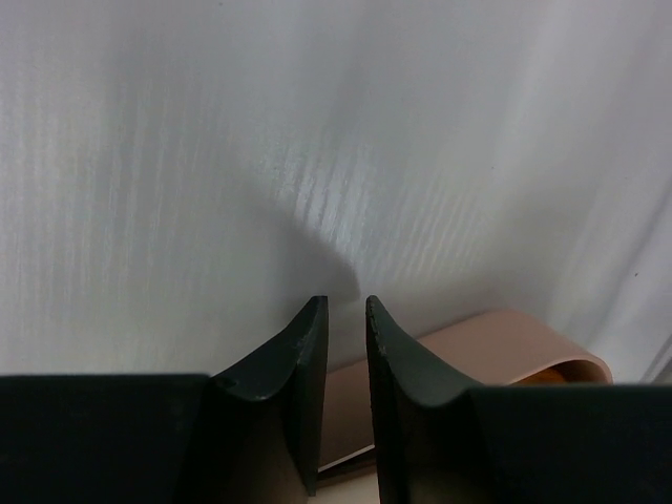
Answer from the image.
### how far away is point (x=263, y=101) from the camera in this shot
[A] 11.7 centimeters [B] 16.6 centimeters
A

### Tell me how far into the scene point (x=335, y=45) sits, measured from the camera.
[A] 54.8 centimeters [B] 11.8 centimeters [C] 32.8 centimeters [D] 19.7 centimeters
B

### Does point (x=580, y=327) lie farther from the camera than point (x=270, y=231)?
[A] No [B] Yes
B

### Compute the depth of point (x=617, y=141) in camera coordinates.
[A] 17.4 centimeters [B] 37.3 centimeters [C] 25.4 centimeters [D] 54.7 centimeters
A

